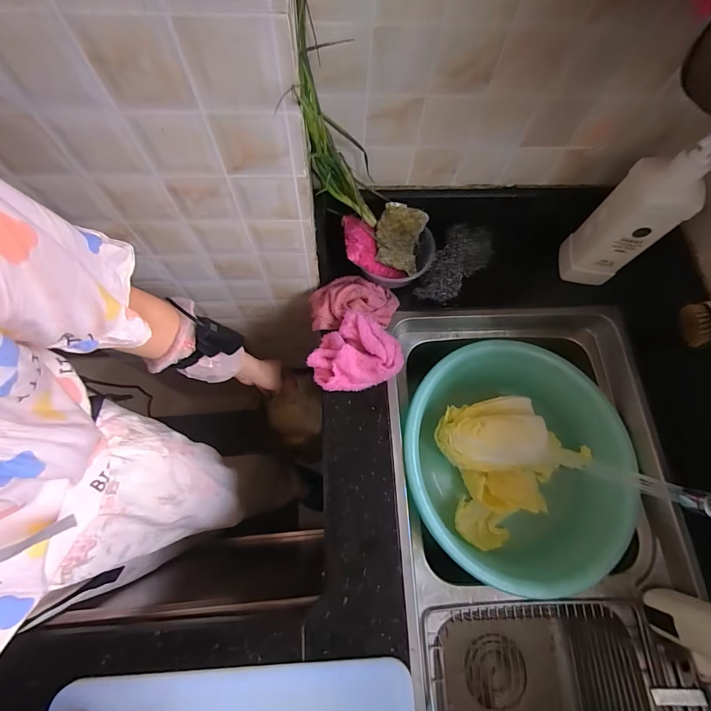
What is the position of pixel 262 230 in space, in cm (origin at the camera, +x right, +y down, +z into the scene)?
(-12.7, -17.0, 49.4)

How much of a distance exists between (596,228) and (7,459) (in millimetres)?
760

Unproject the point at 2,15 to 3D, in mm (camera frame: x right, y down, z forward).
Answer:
(-250, -241, 259)

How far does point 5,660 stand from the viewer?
44.7 cm

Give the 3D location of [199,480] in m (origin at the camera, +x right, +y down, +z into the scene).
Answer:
(-0.255, 0.205, 0.596)

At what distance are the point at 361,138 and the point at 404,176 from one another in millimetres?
98

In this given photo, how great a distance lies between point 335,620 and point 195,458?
0.323 metres

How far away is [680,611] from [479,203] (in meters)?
0.635

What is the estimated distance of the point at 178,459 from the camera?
553mm

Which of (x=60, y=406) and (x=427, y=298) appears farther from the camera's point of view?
(x=427, y=298)

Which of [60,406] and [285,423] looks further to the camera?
[285,423]

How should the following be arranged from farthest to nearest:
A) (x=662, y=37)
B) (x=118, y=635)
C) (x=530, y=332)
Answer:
(x=530, y=332), (x=118, y=635), (x=662, y=37)

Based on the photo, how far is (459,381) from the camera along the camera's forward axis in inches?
25.55

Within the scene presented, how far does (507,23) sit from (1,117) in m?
0.502

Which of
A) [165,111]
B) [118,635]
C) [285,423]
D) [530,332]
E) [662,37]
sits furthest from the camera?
[285,423]

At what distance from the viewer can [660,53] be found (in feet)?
1.318

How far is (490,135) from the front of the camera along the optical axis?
20.21 inches

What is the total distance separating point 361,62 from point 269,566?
1.125m

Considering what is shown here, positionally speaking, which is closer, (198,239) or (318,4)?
(318,4)

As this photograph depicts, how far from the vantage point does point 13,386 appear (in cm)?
27.6

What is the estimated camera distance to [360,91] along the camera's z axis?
1.473 feet

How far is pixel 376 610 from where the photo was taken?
0.487 m

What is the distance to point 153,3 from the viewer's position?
25.8 centimetres
